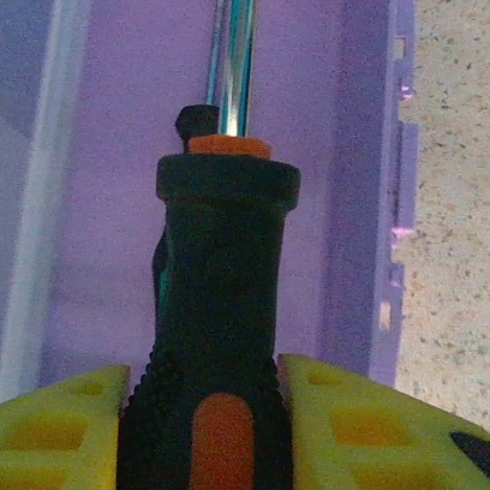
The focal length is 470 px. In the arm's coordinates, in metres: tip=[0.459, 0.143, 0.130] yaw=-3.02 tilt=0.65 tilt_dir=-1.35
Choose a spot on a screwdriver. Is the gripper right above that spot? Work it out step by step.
Screwdriver: at (219, 278)
Where the gripper would land: (202, 384)
Offset right in the image ≈ 0.005 m
Offset up in the image ≈ 0.021 m
Image right, in the arm's axes = (cos(yaw), sin(yaw)) = (cos(-3.02), sin(-3.02)) = (-0.993, -0.121)
Image up, in the arm's axes = (-sin(yaw), cos(yaw)) = (0.121, -0.993)
Move = offset right × image right + offset up × image up = 0.005 × (-0.993, -0.121) + 0.021 × (0.121, -0.993) = (-0.002, -0.021) m
Target = tip + move = (0.459, 0.143) + (-0.002, -0.021) = (0.457, 0.122) m
Length of the move = √((-0.002)² + (-0.021)²) = 0.021 m
Lined up (within 0.02 m)? 0.021 ≥ 0.02, so no
